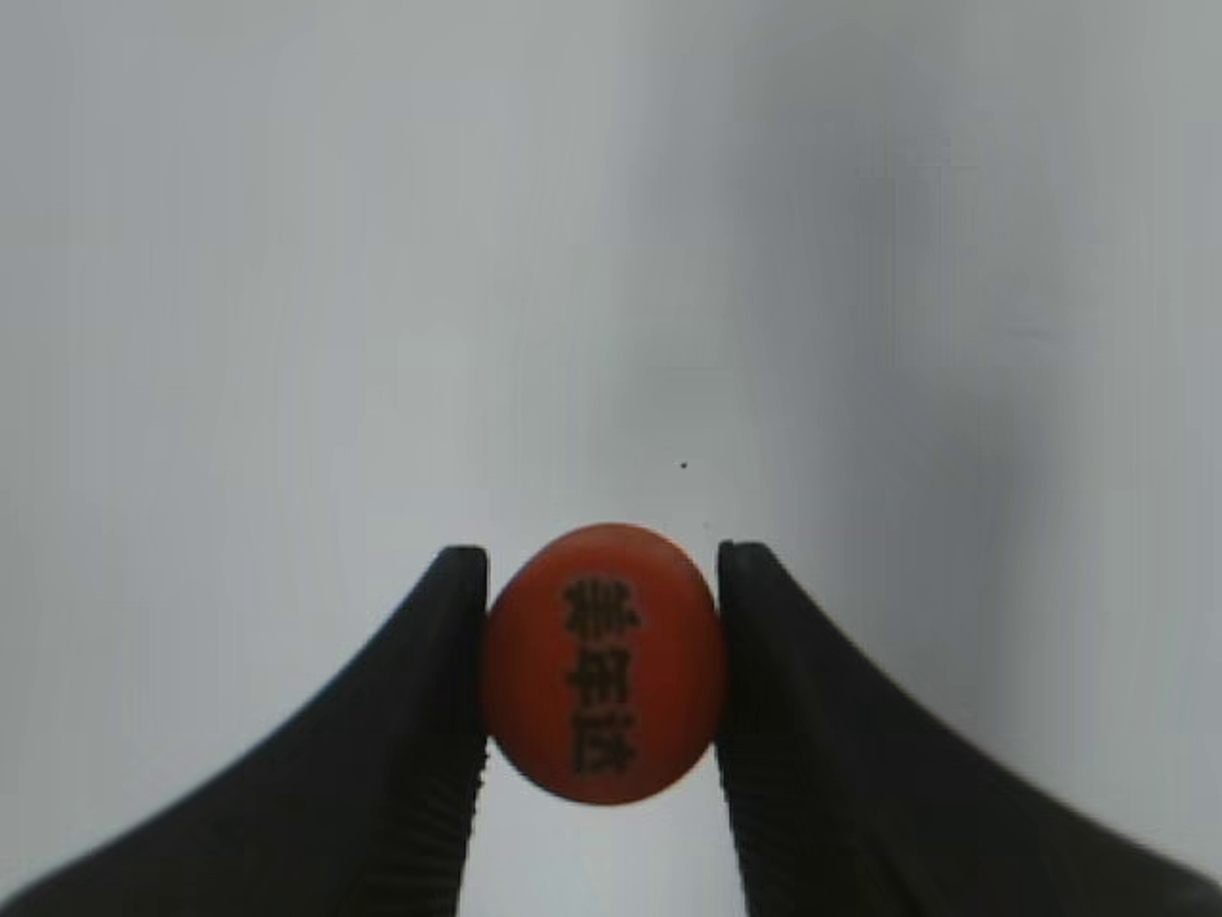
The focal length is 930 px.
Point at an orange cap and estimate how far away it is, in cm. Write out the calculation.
Position in the image: (604, 663)
Endpoints: (603, 524), (603, 805)
Apparent size = 805 - 524 = 281 px
Actual size: about 3.0 cm
Depth = focal length * actual size / apparent size = 930 * 3.0 / 281 = 9.9 cm
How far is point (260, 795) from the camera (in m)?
0.069
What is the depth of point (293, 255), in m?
0.243
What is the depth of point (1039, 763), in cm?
22.3
